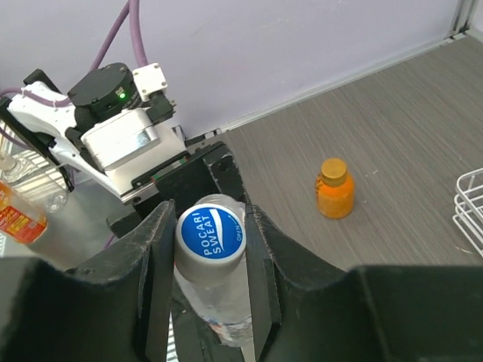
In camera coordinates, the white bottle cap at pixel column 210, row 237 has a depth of 127 mm.
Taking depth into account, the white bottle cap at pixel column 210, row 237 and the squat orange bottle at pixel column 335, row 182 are 440 mm apart.
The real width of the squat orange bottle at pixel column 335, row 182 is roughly 58 mm.
